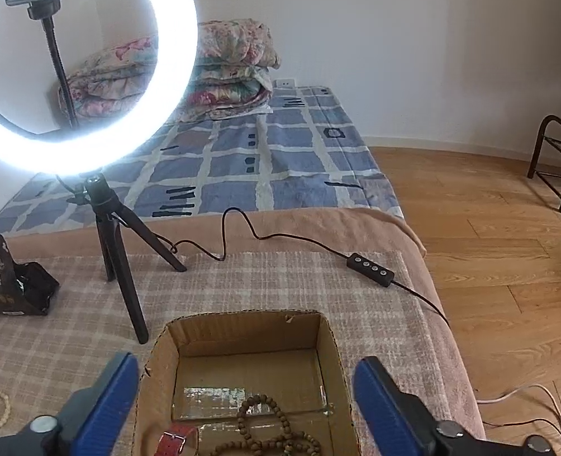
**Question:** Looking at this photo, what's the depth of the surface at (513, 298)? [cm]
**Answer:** 83.9

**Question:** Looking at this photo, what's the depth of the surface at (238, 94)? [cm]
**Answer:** 105.6

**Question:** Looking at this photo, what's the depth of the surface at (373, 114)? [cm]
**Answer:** 158.8

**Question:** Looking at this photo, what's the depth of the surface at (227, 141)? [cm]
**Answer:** 93.0

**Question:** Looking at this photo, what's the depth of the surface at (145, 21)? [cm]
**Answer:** 125.0

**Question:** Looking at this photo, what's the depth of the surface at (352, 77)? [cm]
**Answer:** 148.3

